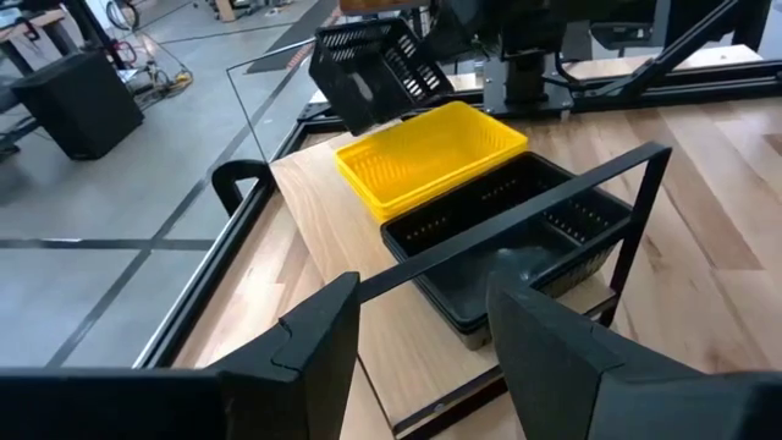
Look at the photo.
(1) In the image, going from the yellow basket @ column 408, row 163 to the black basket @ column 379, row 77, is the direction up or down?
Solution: up
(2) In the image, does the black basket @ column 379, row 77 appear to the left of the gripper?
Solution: yes
